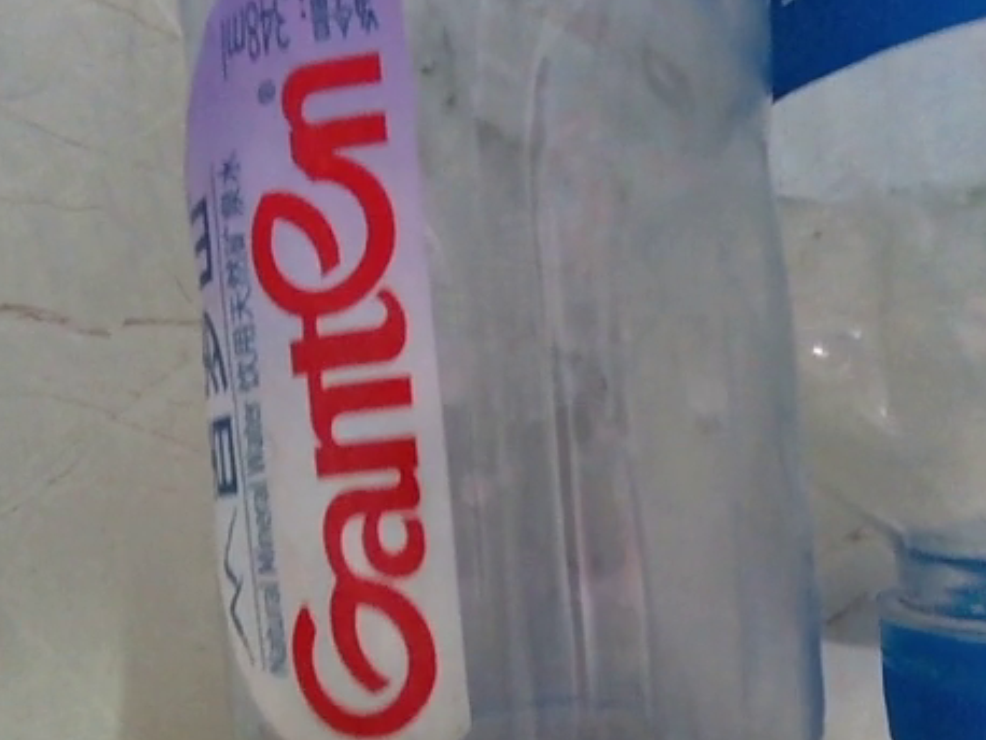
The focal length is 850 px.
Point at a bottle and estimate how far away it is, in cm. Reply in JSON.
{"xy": [500, 351], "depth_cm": 5.8}
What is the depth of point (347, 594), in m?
0.058
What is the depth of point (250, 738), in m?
0.064
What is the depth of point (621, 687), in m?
0.061
